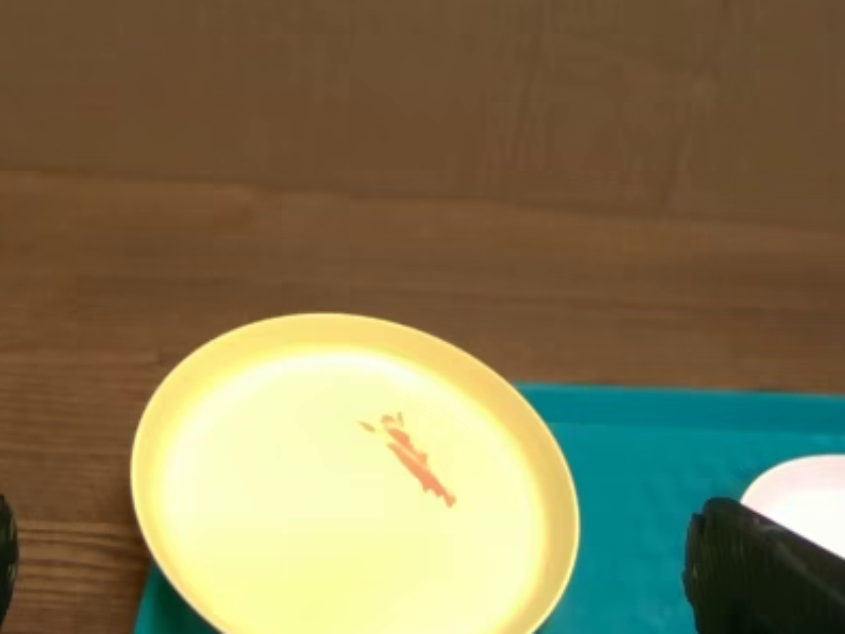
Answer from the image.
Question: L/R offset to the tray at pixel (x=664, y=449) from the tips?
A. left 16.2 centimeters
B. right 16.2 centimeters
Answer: B. right 16.2 centimeters

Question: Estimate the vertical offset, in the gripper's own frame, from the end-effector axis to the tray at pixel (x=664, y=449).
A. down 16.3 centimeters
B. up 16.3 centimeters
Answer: A. down 16.3 centimeters

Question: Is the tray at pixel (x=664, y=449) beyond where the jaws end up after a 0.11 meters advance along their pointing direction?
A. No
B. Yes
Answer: B. Yes

